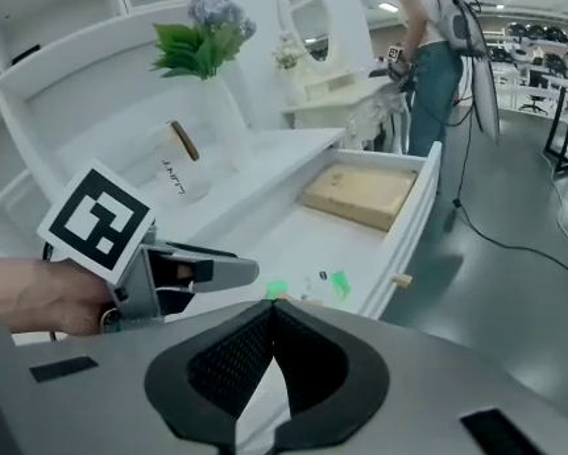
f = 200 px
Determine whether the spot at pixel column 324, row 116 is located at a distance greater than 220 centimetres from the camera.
No
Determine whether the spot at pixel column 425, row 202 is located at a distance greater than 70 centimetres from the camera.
No
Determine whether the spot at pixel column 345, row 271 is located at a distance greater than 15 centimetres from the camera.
Yes
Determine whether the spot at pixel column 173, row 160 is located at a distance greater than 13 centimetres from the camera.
Yes
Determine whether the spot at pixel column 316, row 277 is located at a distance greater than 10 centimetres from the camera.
Yes
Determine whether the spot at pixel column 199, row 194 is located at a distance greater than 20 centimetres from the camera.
Yes
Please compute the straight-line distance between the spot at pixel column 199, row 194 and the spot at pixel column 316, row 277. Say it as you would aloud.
Twenty-seven centimetres
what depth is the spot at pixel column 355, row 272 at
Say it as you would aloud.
Thirty-one centimetres
